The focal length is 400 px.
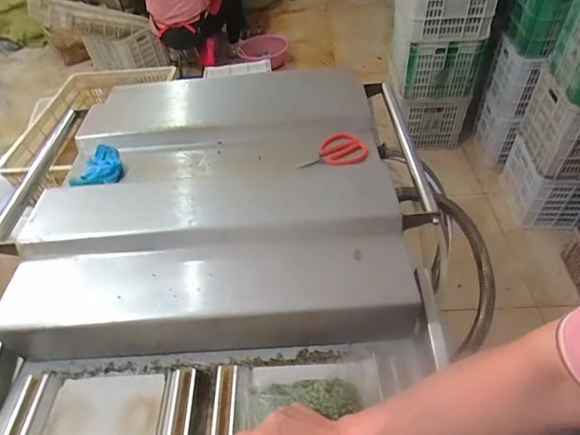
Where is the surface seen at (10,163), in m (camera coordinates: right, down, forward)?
(-0.918, -0.178, 1.307)

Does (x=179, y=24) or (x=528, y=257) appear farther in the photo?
(x=179, y=24)

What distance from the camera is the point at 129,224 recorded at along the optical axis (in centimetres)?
65.2

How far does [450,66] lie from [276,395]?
5.645ft

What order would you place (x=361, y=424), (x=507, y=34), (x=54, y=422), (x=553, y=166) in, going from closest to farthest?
(x=361, y=424) → (x=54, y=422) → (x=553, y=166) → (x=507, y=34)

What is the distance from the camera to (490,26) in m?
1.66

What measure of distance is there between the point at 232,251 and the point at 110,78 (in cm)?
134.8

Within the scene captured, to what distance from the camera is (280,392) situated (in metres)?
0.50

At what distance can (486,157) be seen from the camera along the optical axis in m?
2.03

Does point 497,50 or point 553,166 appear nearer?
point 553,166

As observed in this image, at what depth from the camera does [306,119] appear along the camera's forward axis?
830 millimetres

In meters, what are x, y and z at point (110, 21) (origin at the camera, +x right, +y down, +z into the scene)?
(-1.125, -1.227, 2.487)

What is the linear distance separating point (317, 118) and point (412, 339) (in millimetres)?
469

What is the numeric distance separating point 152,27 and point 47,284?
243.9 centimetres

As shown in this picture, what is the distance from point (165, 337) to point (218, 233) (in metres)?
0.17

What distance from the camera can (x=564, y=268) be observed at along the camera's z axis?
152.1cm

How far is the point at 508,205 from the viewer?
177.1cm

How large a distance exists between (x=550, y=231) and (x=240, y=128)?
1.47 m

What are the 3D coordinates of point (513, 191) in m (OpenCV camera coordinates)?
(0.987, -0.116, 1.762)

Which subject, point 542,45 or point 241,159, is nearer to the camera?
point 241,159

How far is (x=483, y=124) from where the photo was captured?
1.93 meters

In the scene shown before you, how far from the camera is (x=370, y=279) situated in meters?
0.59

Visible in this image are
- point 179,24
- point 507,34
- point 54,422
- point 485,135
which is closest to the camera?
point 54,422
